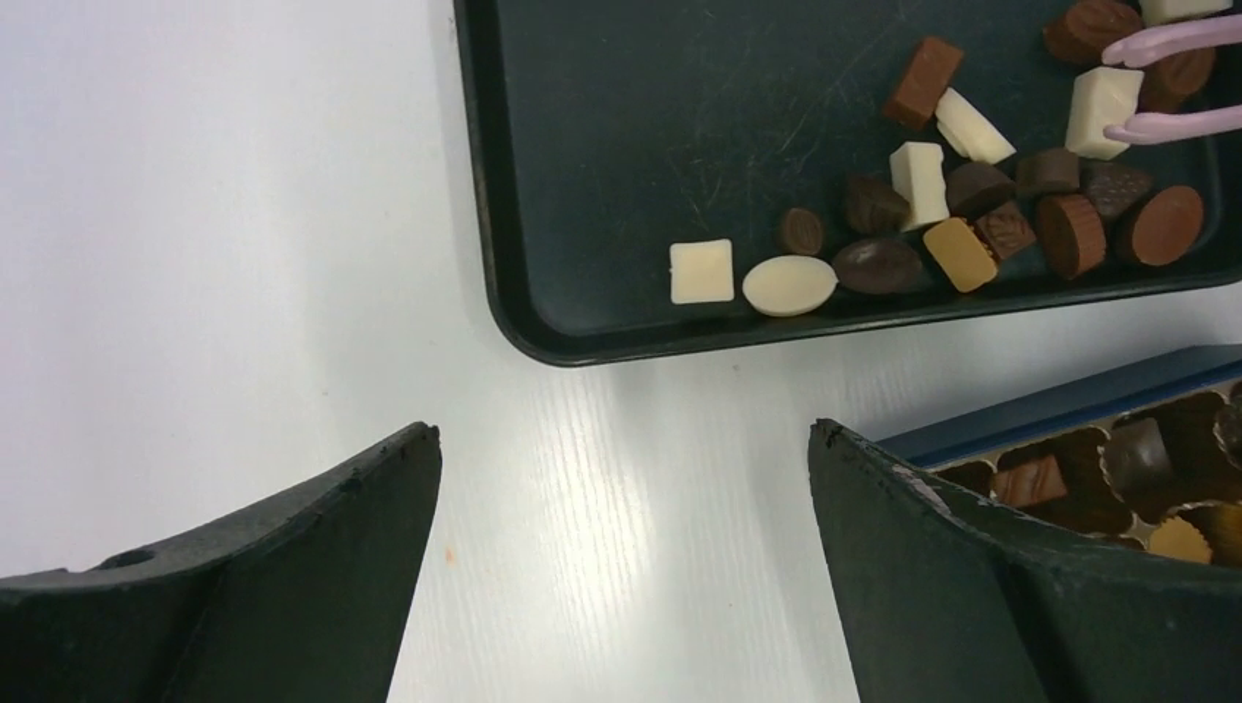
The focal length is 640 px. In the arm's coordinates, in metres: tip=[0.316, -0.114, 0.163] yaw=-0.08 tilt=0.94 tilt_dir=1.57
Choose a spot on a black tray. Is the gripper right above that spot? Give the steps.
Black tray: pixel (585, 176)
Going straight down, the gripper lands at: (663, 411)
Error right in the picture ~ -0.036 m
Error up in the picture ~ 0.113 m
Picture right, in the arm's axes = (cos(yaw), sin(yaw)) = (cos(-0.08), sin(-0.08)) = (0.997, -0.080)
Picture up, in the arm's axes = (-sin(yaw), cos(yaw)) = (0.080, 0.997)
Move = error right * picture right + error up * picture up = -0.036 * (0.997, -0.080) + 0.113 * (0.080, 0.997) = (-0.027, 0.116) m
Target = tip + move = (0.316, -0.114) + (-0.027, 0.116) = (0.289, 0.002) m
Length of the move = sqrt((-0.027)**2 + 0.116**2) = 0.119 m
Lined up (within 0.02 m)? 0.119 >= 0.02, so no
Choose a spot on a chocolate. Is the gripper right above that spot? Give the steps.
Chocolate: pixel (960, 255)
Going straight down, the gripper lands at: (663, 411)
Error right in the picture ~ 0.130 m
Error up in the picture ~ 0.067 m
Picture right, in the arm's axes = (cos(yaw), sin(yaw)) = (cos(-0.08), sin(-0.08)) = (0.997, -0.080)
Picture up, in the arm's axes = (-sin(yaw), cos(yaw)) = (0.080, 0.997)
Move = error right * picture right + error up * picture up = 0.130 * (0.997, -0.080) + 0.067 * (0.080, 0.997) = (0.135, 0.056) m
Target = tip + move = (0.316, -0.114) + (0.135, 0.056) = (0.451, -0.058) m
Length of the move = sqrt(0.135**2 + 0.056**2) = 0.146 m
Lined up (within 0.02 m)? 0.146 >= 0.02, so no
